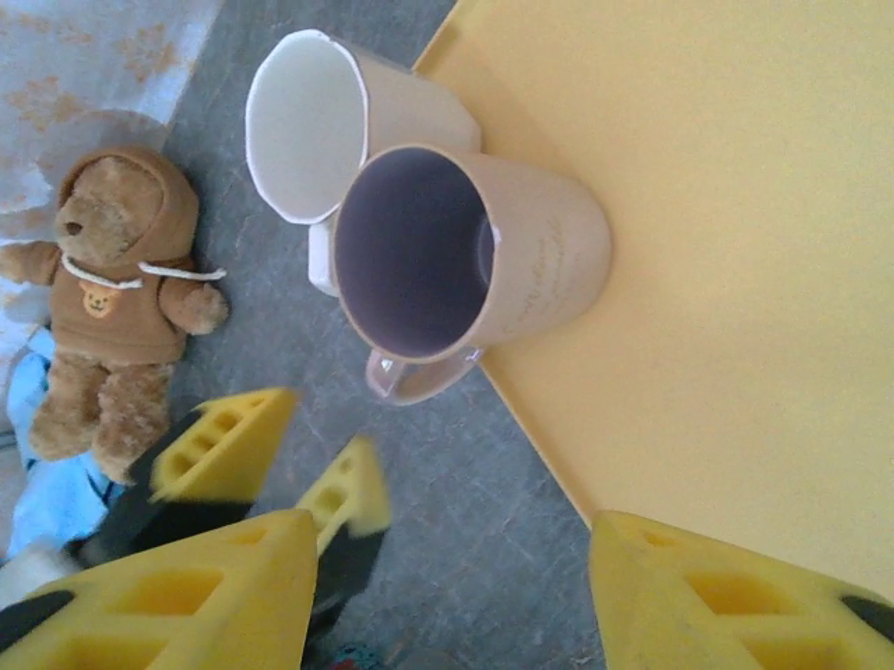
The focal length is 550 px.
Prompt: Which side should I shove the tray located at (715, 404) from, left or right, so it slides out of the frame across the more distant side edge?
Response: Right.

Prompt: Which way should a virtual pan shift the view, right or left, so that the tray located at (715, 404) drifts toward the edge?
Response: Left.

